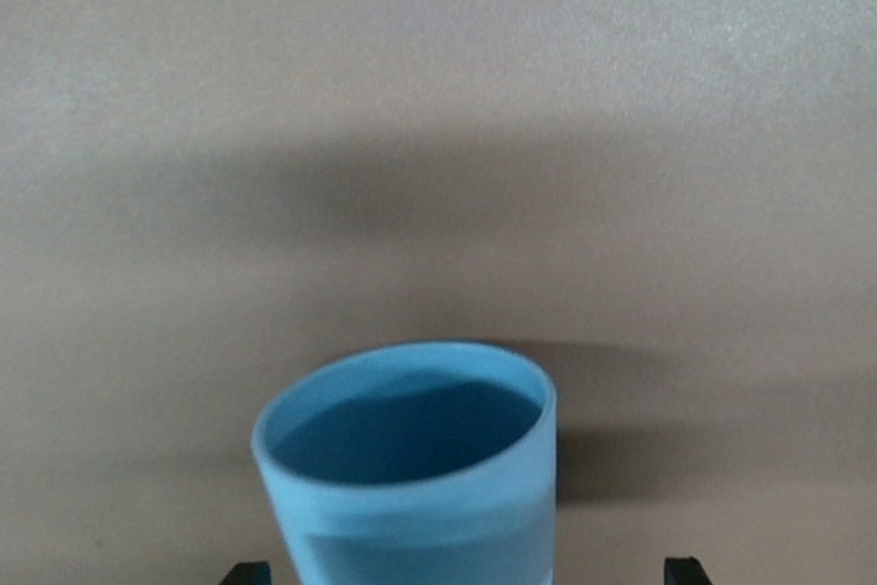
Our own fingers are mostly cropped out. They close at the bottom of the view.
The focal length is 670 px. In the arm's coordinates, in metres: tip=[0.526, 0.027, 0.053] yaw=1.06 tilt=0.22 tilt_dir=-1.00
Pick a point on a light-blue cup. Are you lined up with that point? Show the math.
Light-blue cup: at (409, 457)
Where the gripper would land: (470, 573)
Error right in the image: about -0.027 m
Error up in the image: about 0.005 m
Image right, in the arm's axes = (cos(yaw), sin(yaw)) = (cos(1.06), sin(1.06)) = (0.489, 0.872)
Image up, in the arm's axes = (-sin(yaw), cos(yaw)) = (-0.872, 0.489)
Move = error right * image right + error up * image up = -0.027 * (0.489, 0.872) + 0.005 * (-0.872, 0.489) = (-0.018, -0.021) m
Goal = tip + move = (0.526, 0.027) + (-0.018, -0.021) = (0.508, 0.006) m
Distance to move = sqrt((-0.018)^2 + (-0.021)^2) = 0.028 m
Lined up (within 0.02 m)? 0.028 >= 0.02, so no
